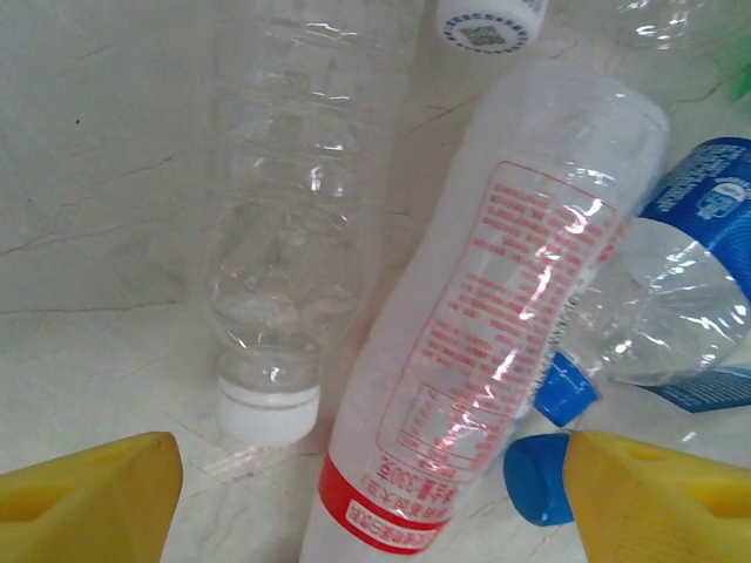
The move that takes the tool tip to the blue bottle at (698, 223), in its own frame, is 0.106 metres right, 0.025 metres up and 0.072 metres forward.
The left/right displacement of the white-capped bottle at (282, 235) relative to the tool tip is 0.030 metres left.
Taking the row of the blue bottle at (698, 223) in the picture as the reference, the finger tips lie below it.
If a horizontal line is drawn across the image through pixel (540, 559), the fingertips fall above it.
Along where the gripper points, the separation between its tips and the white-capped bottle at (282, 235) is 0.078 metres.
